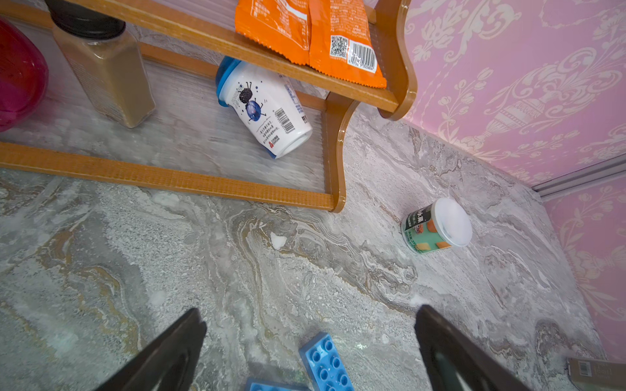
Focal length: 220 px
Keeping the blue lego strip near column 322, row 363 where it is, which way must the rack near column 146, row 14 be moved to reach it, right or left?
Right.

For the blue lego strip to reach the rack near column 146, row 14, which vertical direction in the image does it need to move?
Up.

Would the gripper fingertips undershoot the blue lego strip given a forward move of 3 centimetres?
Yes.

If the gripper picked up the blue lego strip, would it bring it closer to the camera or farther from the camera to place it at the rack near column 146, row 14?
Closer.

